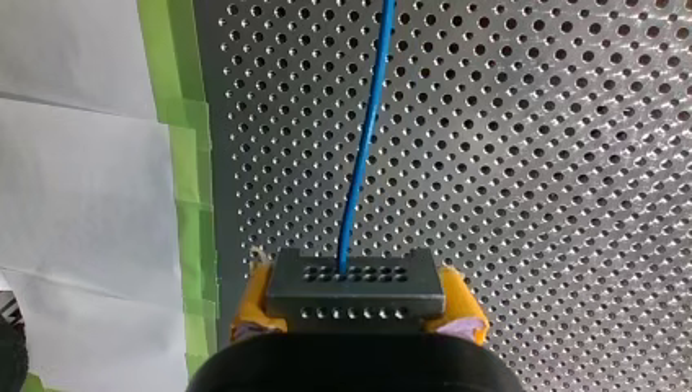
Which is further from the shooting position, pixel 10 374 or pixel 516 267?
pixel 10 374

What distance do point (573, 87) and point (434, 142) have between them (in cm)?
11.5

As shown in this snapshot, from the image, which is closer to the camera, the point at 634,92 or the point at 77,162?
the point at 634,92

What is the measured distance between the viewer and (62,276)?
0.620 m

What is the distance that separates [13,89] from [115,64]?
127mm

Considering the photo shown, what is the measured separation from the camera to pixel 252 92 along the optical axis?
43.4cm

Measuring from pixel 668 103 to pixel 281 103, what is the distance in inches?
12.19

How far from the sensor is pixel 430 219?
0.463 meters

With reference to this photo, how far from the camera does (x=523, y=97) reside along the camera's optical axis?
1.294ft

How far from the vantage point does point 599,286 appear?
464 millimetres

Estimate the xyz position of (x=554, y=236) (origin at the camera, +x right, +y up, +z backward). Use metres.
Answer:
(0.187, -0.024, -0.448)

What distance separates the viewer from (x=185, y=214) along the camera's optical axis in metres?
0.512

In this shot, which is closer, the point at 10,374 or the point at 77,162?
the point at 77,162

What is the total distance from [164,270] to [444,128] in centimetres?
35.1

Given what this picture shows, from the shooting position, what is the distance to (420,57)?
0.394m

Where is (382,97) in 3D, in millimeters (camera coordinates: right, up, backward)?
(29, 95, -415)

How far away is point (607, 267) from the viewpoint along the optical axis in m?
0.454
